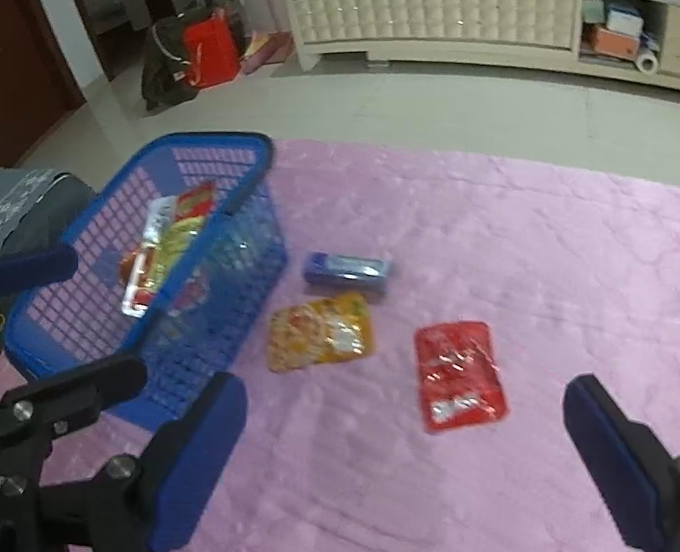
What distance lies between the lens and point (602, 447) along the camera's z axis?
0.247 feet

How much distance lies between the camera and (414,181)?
422 millimetres

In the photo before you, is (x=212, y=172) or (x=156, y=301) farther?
(x=212, y=172)

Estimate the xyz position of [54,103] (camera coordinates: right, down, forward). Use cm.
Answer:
(-191.4, -107.3, 217.2)

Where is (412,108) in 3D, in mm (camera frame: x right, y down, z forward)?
(215, -519, 1241)

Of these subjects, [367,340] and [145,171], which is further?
[145,171]

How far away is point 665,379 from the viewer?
235mm

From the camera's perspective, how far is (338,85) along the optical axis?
144.5cm

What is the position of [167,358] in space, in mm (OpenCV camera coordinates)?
(-113, 53, 259)

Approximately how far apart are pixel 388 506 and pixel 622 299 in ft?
0.77

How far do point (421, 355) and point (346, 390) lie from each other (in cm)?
6.0

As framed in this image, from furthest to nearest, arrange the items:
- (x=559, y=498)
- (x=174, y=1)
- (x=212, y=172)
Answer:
(x=174, y=1) → (x=212, y=172) → (x=559, y=498)

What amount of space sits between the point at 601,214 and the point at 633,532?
354 millimetres

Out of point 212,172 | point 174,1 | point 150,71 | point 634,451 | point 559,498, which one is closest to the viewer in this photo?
point 634,451

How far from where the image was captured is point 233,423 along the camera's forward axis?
0.328 ft

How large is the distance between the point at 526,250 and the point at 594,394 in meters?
0.28

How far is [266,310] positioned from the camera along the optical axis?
1.186 feet

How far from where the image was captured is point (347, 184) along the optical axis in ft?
1.45

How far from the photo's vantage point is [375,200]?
0.42m

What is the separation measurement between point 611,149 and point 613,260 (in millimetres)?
872

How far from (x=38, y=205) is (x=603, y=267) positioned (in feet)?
2.92

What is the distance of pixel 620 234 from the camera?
0.32m

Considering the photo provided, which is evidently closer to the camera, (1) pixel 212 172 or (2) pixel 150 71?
(1) pixel 212 172
